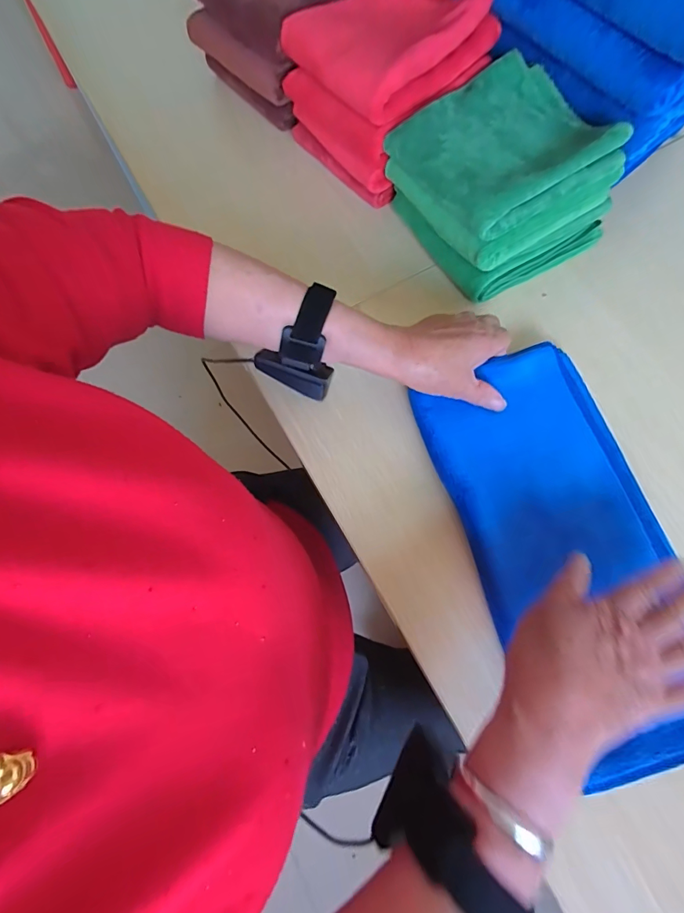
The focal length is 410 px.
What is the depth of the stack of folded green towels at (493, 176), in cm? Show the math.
Edges: (428, 254), (630, 124)
True span ≈ 24.0 cm
Apparent span = √((630 − 428)² + (254 − 124)²) = 240 px
Distance = focal length × true span ÷ apparent span = 410 × 24.0 ÷ 240 = 41.0 cm
